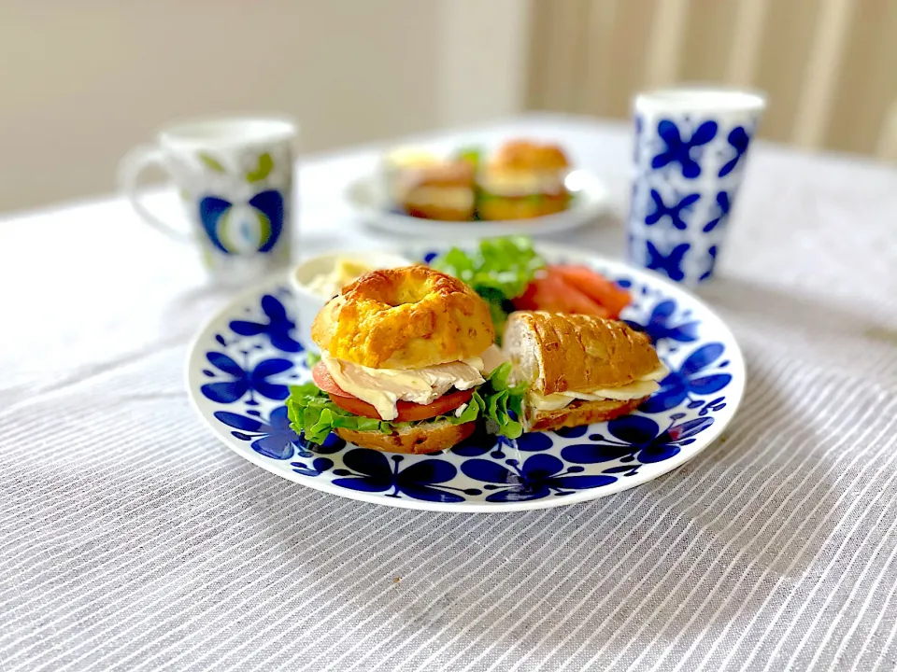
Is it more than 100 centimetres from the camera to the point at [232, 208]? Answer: no
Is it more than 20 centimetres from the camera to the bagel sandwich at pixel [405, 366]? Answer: yes
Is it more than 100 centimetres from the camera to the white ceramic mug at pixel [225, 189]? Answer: no
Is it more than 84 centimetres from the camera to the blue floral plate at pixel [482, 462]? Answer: no
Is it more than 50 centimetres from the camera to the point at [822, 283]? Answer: yes
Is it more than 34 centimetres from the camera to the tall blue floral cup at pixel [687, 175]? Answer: yes
